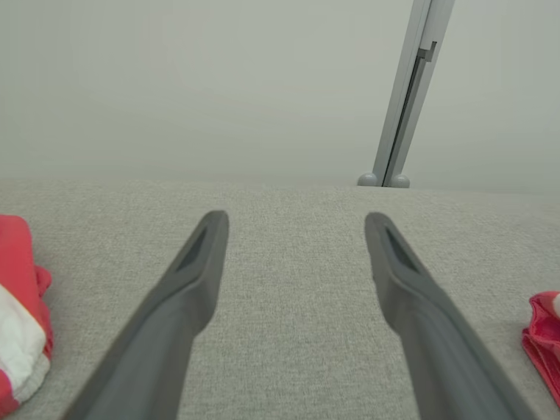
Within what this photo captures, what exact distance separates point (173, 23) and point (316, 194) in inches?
15.78

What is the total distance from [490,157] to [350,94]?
34.4cm

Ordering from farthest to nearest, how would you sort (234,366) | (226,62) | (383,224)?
(226,62), (234,366), (383,224)

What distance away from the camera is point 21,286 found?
0.21 metres

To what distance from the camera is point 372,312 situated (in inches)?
9.81

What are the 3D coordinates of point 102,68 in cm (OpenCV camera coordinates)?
(-30.0, -24.0, 62.2)

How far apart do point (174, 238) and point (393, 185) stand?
57.1cm

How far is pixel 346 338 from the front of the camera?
23.1 centimetres

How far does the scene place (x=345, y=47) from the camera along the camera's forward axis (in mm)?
611

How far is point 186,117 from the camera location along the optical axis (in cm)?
67.4

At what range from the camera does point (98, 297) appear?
25.1cm

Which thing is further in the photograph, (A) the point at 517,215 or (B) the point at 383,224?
(A) the point at 517,215

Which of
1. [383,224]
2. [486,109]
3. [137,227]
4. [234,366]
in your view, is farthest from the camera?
[486,109]

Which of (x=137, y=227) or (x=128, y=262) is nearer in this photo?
(x=128, y=262)

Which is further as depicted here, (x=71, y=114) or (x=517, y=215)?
(x=71, y=114)

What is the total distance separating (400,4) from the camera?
575 millimetres

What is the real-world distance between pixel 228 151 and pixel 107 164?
0.24 m

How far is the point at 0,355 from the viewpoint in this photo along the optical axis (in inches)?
7.18

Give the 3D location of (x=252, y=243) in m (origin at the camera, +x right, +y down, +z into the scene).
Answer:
(-0.023, 0.029, 0.310)

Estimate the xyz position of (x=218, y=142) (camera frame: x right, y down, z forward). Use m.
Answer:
(-0.117, -0.130, 0.702)

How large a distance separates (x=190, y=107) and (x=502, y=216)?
53.3 centimetres

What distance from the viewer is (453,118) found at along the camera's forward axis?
0.69 metres

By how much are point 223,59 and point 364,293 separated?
50.2cm
